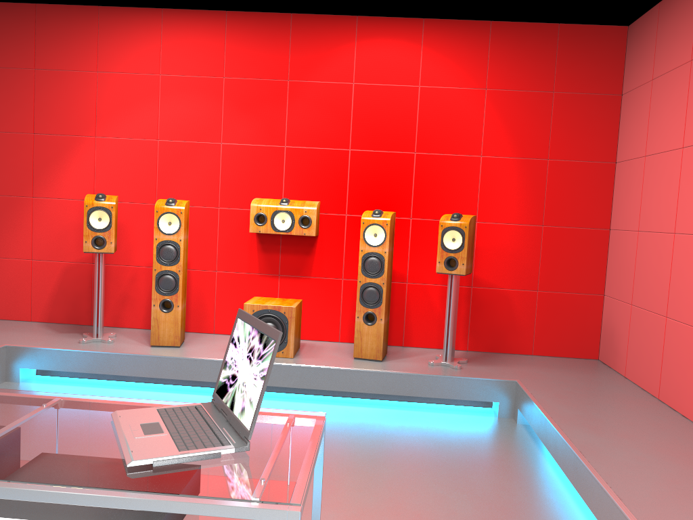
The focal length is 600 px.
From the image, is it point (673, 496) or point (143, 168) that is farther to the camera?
point (143, 168)

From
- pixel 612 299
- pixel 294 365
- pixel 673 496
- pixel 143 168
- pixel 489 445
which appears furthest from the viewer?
pixel 143 168

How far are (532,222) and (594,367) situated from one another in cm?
115

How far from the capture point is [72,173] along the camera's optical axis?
186 inches

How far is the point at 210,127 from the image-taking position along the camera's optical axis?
15.2ft

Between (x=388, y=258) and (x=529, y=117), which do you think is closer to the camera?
(x=388, y=258)

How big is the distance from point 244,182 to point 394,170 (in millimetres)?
1162

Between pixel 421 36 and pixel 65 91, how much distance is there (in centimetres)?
279

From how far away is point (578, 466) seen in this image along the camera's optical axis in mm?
2636

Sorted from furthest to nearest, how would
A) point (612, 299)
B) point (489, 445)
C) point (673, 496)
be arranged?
point (612, 299), point (489, 445), point (673, 496)

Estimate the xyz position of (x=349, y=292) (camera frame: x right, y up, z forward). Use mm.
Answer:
(24, -251, 4681)

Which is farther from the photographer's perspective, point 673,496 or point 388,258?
point 388,258

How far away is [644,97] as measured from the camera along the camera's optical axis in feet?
13.3

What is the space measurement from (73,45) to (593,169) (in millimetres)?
4098

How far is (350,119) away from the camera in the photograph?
4583 mm

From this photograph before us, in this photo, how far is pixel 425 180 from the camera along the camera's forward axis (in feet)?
15.0

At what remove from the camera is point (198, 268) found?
4.74 metres

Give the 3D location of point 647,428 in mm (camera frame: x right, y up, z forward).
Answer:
(1539, -864, 3070)

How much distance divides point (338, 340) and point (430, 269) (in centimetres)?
91

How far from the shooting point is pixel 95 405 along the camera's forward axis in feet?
5.47

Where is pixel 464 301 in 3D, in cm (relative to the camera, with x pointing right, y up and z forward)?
(91, -32, 463)

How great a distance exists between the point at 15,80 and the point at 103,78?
2.32 ft

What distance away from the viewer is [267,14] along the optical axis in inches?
179
